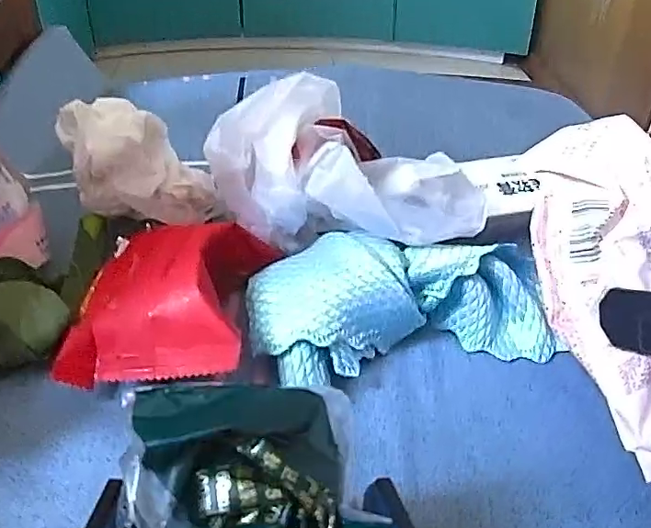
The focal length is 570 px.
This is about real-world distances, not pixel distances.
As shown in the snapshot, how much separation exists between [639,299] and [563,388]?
0.216 feet

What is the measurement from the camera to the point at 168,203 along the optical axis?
0.231 m

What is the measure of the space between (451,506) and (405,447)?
0.085 ft

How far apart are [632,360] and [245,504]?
0.413 ft

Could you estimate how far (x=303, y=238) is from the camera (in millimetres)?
216

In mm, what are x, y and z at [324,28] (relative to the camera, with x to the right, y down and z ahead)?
(13, -674, 1513)

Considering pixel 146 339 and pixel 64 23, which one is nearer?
pixel 146 339

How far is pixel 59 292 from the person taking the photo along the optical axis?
210mm

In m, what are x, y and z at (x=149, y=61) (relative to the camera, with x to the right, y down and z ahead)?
(-0.465, -0.576, 1.443)

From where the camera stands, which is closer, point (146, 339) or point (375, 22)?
point (146, 339)

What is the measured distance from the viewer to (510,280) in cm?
21.2

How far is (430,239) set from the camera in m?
0.208

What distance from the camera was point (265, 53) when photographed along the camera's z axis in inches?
59.20

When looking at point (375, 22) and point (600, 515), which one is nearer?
point (600, 515)

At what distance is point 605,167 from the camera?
0.575ft

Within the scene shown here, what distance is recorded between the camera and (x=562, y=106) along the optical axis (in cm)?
37.2

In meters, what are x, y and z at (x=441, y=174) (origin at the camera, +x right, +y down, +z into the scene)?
(0.046, -0.036, 0.219)

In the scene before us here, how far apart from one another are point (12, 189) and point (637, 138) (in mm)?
246

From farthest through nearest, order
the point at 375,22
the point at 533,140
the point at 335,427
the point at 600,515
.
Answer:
1. the point at 375,22
2. the point at 533,140
3. the point at 600,515
4. the point at 335,427

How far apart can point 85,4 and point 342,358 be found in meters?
1.520

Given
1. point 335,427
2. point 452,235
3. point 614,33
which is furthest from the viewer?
point 614,33

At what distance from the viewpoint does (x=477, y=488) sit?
0.167 m

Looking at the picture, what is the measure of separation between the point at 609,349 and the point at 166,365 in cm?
14.1
